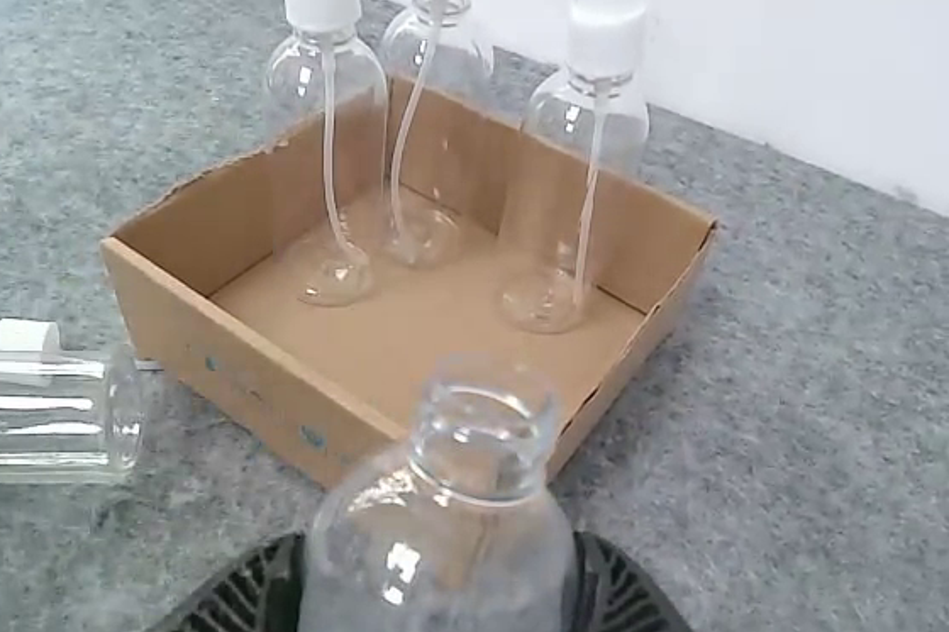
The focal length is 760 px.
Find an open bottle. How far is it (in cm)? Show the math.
Location: (434, 502)
Endpoints: (306, 579), (560, 631)
Size in the image = √((560 - 306)² + (631 - 579)²) = 259 px
True size ≈ 4.1 cm
Depth = focal length · true size / size in the image = 760 · 4.1 / 259 = 12.0 cm
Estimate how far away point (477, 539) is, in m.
0.116
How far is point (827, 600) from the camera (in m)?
0.250
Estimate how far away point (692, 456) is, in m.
0.281
